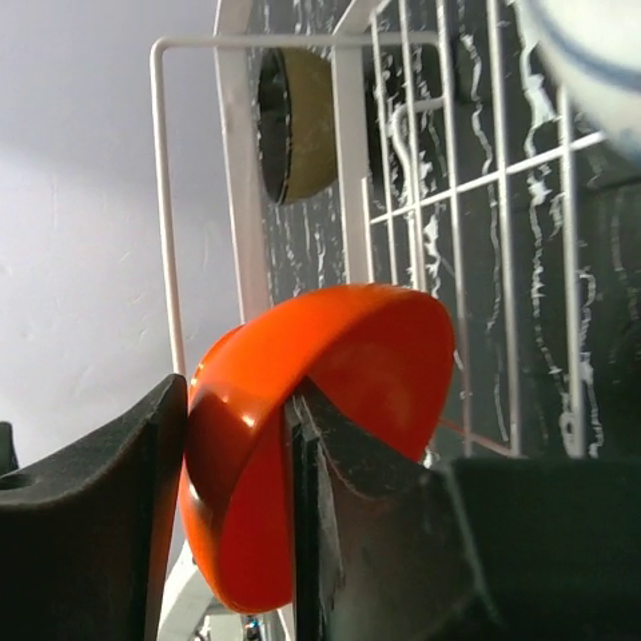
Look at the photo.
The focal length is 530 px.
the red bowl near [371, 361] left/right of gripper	right
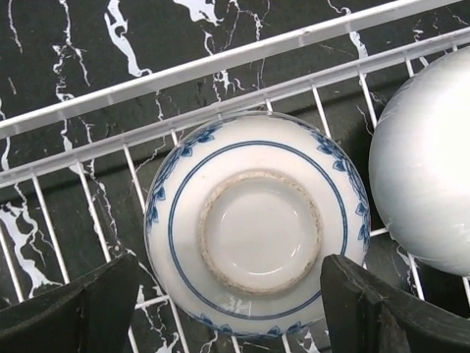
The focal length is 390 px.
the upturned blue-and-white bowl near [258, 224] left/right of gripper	right
